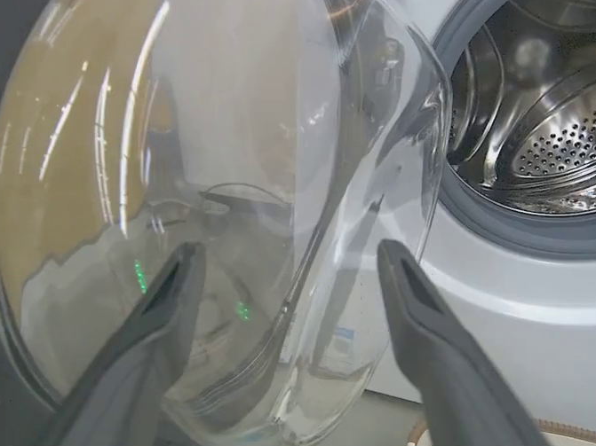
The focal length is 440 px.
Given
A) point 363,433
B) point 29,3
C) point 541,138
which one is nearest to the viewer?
point 29,3

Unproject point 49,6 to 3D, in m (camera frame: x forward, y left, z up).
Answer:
(0.148, 0.085, 0.074)

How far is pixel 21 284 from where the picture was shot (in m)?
0.16

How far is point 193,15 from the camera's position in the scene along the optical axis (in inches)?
6.60

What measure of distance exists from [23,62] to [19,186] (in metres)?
0.04

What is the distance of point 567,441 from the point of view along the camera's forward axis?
483 mm

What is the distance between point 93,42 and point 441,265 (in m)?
0.48

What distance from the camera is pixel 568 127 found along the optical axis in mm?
765

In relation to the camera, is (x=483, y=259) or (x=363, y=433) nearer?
(x=483, y=259)

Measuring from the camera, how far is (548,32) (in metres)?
0.70

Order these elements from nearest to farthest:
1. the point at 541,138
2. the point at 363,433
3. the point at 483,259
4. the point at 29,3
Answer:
the point at 29,3 → the point at 483,259 → the point at 363,433 → the point at 541,138

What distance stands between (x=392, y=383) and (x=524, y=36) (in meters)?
0.60

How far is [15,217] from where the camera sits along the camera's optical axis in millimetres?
151

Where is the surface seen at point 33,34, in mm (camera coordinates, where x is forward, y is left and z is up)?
(146, 90, 64)

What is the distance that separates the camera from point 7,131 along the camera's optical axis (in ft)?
0.48

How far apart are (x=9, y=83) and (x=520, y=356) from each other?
60.4 cm

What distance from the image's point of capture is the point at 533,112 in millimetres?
768

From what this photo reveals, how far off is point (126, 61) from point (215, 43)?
1.36 inches

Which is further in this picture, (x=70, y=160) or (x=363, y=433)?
(x=363, y=433)

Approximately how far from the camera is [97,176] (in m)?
0.16

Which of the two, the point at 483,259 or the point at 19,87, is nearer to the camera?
the point at 19,87

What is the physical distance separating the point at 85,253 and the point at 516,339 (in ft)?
1.77

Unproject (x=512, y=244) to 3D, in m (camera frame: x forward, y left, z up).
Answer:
(0.508, -0.251, -0.026)
